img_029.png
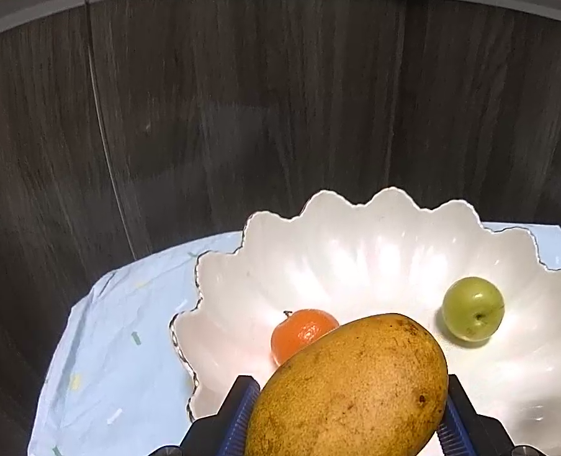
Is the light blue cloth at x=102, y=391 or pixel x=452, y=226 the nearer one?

the light blue cloth at x=102, y=391

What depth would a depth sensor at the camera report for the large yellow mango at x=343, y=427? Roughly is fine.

around 3 in

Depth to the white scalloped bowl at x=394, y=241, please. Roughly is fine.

around 13 in

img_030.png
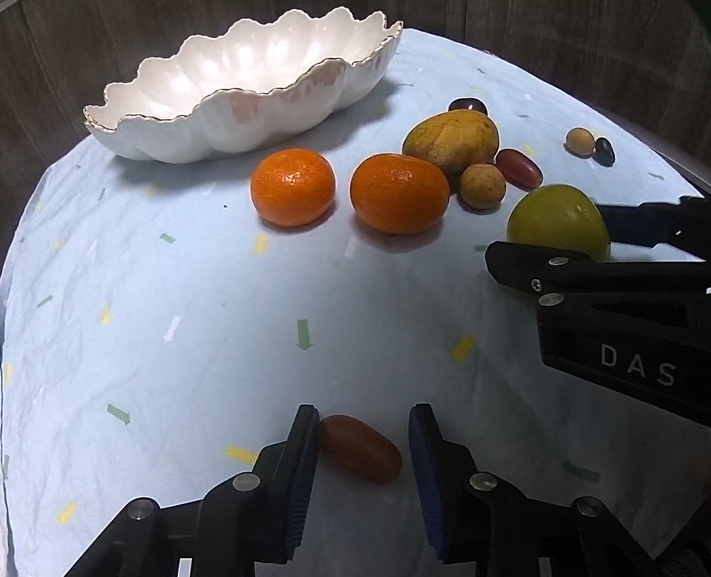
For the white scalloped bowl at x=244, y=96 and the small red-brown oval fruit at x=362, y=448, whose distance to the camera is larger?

the white scalloped bowl

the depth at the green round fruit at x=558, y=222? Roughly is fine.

around 5 in

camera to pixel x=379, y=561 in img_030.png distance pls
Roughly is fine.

around 4 in

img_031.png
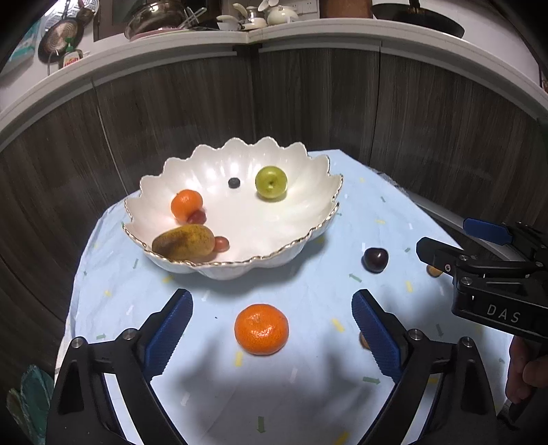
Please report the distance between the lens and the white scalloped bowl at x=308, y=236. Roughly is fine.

around 7 in

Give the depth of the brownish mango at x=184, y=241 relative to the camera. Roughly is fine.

around 7 in

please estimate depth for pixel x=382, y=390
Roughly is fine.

around 5 in

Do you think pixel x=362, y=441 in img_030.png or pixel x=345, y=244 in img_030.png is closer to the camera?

pixel x=362, y=441 in img_030.png

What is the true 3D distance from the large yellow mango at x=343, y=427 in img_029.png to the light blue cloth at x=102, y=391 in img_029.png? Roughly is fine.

around 9 in

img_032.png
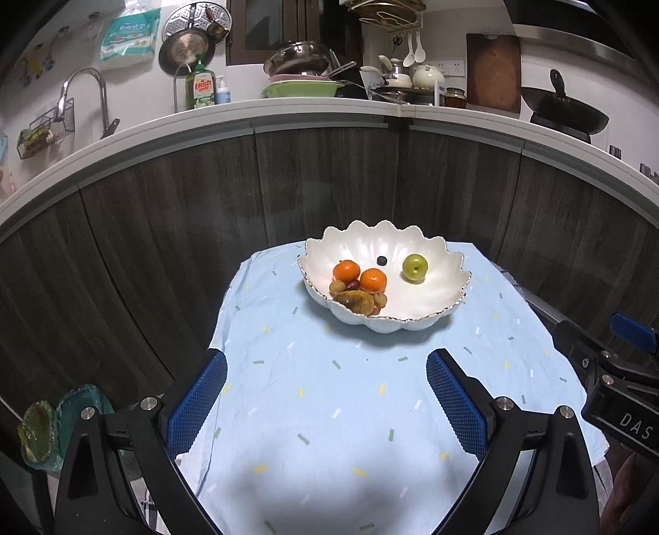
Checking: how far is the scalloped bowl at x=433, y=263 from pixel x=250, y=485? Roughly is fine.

around 18 in

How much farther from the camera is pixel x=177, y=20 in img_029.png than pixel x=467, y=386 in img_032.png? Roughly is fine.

10 in

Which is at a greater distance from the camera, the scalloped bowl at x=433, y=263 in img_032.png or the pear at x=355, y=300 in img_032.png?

the scalloped bowl

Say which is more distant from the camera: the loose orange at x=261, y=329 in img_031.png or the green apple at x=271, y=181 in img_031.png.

the green apple

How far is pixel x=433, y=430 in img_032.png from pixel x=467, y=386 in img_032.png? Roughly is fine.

around 8 in

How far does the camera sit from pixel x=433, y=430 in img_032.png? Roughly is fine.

around 9 in

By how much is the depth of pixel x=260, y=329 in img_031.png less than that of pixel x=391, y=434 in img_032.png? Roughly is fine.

3 in

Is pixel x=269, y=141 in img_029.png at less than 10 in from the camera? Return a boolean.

false

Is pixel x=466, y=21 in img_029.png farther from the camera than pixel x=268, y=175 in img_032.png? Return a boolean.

false

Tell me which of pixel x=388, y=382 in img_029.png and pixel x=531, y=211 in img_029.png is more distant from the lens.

pixel x=531, y=211 in img_029.png

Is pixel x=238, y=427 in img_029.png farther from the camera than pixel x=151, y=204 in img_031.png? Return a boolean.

false

